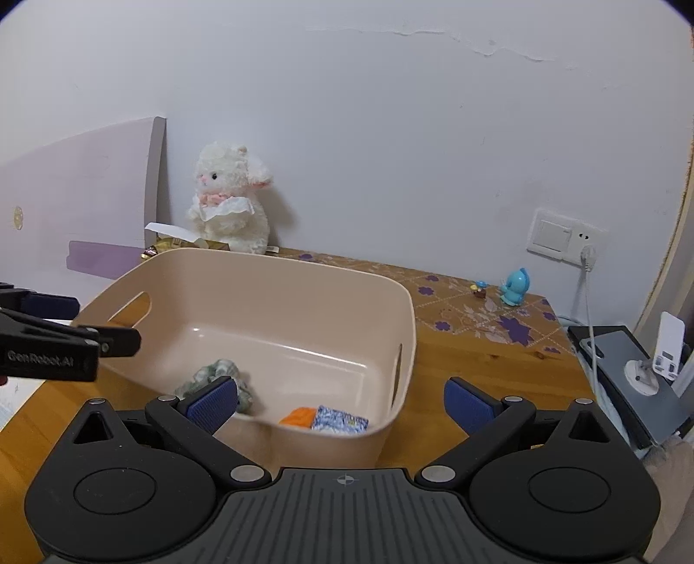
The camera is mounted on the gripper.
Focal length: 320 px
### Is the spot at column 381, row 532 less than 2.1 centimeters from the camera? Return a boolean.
False

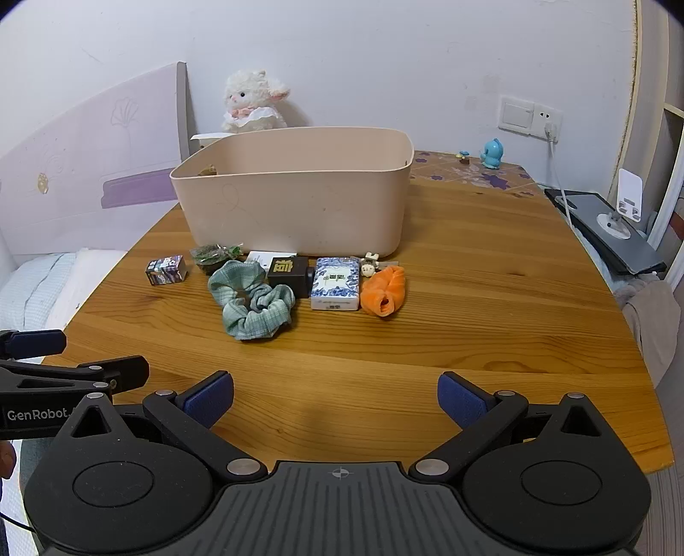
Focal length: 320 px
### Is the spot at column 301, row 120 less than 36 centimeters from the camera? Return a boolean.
False

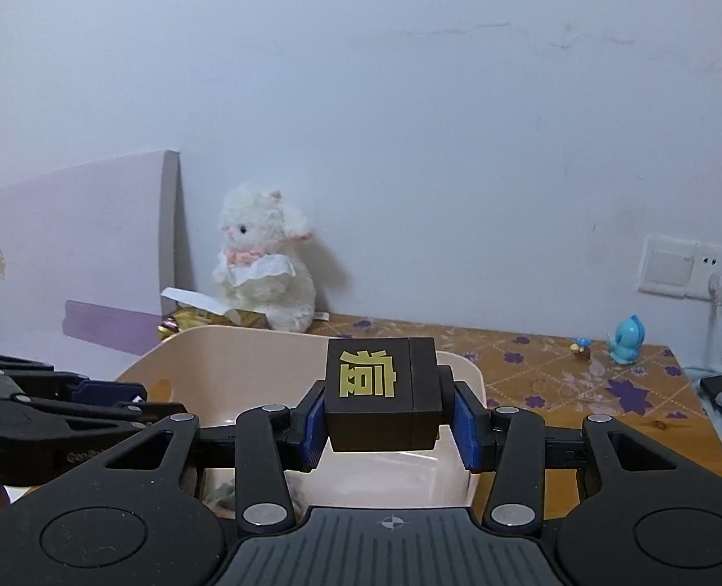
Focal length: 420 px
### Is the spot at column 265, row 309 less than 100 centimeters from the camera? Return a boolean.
True

